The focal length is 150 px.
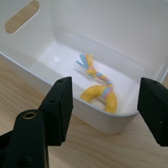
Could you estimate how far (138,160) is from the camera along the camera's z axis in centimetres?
24.4

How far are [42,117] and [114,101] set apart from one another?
0.227 m

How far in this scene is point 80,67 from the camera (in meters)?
0.332

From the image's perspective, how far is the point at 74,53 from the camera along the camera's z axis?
0.350m

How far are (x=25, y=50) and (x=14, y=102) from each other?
0.109m

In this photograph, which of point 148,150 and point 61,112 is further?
point 148,150

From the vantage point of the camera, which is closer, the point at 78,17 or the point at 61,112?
the point at 61,112

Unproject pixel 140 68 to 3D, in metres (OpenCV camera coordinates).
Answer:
(0.116, -0.032, 0.306)

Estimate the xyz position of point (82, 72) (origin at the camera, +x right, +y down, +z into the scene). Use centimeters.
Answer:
(-0.2, -2.5, 32.6)

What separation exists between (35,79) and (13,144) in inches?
5.46

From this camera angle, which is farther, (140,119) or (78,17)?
(78,17)

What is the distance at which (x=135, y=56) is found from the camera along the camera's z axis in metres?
0.307

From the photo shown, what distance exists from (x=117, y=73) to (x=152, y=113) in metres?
0.238

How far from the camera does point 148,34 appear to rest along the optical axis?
0.255 metres

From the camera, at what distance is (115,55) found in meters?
0.327

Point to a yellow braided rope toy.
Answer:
(110, 101)

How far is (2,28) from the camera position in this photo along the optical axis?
25.7 cm

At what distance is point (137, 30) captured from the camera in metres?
0.265
